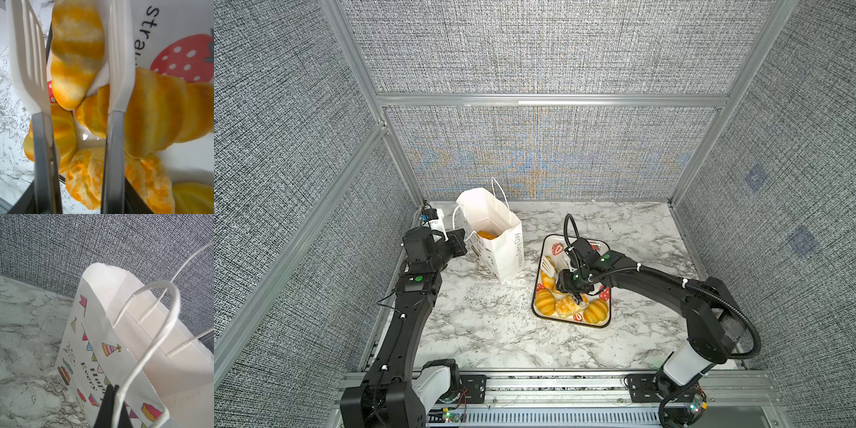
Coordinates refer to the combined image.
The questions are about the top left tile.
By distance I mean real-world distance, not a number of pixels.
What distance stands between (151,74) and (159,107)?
0.029 meters

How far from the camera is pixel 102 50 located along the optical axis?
0.124 meters

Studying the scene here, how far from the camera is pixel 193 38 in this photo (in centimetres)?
13.1

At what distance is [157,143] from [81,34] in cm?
11.2

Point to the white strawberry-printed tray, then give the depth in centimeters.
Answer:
[184,22], 12.9 centimeters

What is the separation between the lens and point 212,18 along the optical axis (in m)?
0.127

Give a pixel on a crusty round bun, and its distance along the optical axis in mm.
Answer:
[86,178], 137 mm

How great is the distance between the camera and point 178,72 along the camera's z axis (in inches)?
5.45

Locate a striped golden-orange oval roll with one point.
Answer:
[76,53]

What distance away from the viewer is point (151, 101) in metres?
0.104

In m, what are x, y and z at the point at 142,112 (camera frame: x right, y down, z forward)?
(0.027, 0.004, 0.102)

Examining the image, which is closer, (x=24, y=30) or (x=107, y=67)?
(x=24, y=30)

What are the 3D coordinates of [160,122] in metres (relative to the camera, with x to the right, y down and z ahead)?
(0.039, 0.011, 0.103)

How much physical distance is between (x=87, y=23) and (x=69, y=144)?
125 mm

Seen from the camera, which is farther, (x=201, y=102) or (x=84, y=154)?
(x=84, y=154)

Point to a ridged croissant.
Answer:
(166, 114)

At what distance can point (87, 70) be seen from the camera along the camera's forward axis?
0.402ft

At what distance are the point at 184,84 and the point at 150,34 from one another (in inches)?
2.35

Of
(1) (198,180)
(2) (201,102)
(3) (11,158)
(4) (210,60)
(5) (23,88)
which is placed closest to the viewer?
(5) (23,88)

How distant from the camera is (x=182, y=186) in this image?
0.154 m

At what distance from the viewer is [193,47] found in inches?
5.21
